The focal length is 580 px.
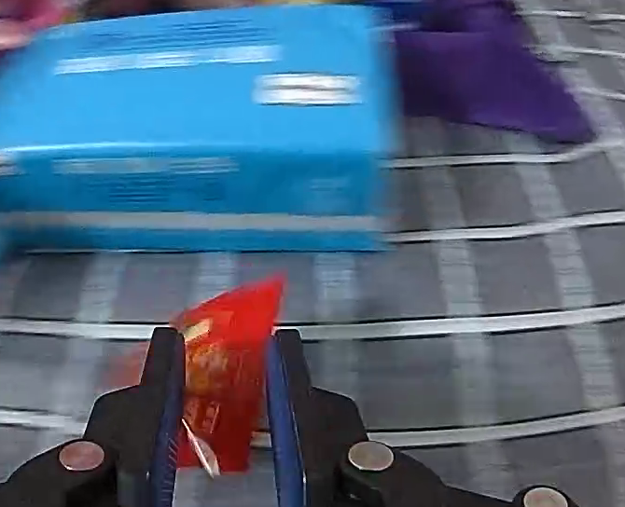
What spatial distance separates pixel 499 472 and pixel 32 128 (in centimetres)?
18.7

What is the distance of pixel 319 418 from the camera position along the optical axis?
0.093 meters

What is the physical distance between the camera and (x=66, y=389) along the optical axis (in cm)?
17.7

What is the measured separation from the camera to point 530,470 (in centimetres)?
15.3

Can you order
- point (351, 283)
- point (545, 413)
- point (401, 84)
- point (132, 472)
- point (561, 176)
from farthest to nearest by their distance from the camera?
point (401, 84)
point (561, 176)
point (351, 283)
point (545, 413)
point (132, 472)

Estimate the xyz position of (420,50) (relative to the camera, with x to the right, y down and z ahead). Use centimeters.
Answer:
(4.8, -8.5, 23.3)

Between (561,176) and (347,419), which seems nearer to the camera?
(347,419)

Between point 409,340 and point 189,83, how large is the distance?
4.42 inches

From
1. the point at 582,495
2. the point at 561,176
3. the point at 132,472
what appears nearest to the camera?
the point at 132,472

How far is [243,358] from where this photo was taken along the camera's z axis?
14.5 centimetres

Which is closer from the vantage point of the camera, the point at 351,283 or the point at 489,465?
the point at 489,465

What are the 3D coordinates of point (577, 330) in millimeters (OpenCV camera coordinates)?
(93, 28, 184)

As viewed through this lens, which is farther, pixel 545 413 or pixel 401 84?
pixel 401 84

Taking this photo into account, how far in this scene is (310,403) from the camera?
0.096m

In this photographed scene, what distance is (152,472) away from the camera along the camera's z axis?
78 millimetres

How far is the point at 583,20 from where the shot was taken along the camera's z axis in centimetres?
30.0

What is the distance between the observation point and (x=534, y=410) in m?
0.167

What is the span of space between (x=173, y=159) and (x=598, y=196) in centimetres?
16.8

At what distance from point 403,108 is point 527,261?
0.094 metres

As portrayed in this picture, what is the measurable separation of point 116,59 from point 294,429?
0.524ft

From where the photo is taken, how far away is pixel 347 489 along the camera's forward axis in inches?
3.12

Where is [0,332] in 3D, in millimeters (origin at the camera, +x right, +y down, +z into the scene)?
(-115, 32, 191)

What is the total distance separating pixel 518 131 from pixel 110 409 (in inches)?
8.49
